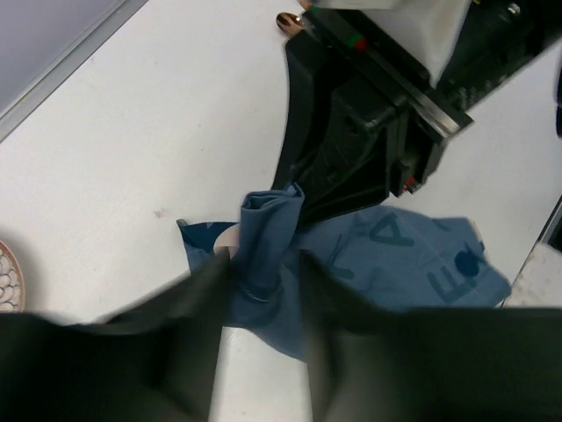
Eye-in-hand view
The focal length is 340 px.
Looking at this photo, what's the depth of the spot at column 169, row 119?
507 mm
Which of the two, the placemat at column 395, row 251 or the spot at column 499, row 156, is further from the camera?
the spot at column 499, row 156
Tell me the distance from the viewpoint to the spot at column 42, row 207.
472 mm
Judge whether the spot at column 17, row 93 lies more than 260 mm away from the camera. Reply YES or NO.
YES
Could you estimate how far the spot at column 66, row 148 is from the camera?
495 mm
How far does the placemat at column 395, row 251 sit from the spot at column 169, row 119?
368 mm
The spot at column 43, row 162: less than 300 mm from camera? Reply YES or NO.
NO
